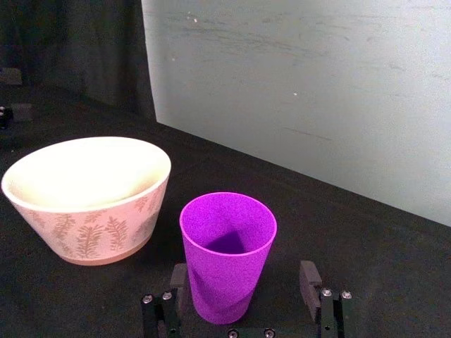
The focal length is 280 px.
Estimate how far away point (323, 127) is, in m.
0.67
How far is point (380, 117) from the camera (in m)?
0.60
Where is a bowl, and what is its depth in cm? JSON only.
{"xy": [89, 193], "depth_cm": 30.2}
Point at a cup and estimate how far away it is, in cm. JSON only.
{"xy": [229, 229], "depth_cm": 22.1}
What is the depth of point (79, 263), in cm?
23.5
